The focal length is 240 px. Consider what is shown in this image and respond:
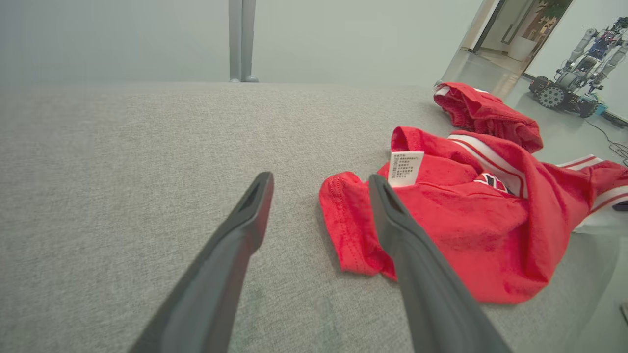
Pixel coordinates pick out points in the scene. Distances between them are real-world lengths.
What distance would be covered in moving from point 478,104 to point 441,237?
0.279 metres

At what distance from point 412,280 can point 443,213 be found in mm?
140

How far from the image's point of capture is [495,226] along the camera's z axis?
192 millimetres

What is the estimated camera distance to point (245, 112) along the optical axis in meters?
0.288

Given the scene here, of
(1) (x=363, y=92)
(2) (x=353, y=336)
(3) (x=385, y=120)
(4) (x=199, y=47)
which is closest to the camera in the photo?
(2) (x=353, y=336)

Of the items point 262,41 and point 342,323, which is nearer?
point 342,323

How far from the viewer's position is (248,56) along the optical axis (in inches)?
25.34

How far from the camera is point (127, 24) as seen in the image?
1.571ft

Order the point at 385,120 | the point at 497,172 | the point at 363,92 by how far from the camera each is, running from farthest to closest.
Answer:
the point at 363,92 > the point at 385,120 > the point at 497,172

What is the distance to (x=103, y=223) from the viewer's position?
0.150 metres

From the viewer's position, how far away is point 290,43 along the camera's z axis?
26.78 inches

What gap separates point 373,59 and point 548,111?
2307 millimetres

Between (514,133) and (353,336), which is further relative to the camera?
(514,133)

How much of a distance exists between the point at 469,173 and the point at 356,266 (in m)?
0.151

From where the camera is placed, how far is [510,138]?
0.368 metres

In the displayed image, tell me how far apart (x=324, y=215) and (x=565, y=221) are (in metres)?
0.244

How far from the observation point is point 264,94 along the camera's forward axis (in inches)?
13.68

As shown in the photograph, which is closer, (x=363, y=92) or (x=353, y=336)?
(x=353, y=336)

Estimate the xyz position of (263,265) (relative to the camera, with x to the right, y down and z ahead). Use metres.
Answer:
(-0.032, 0.063, 0.155)

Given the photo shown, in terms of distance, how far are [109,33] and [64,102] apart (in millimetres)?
356

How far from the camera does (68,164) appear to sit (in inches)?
6.94

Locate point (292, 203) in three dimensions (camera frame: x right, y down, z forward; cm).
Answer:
(-1.7, 2.8, 19.7)

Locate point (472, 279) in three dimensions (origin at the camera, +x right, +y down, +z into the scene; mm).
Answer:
(121, 85, 177)
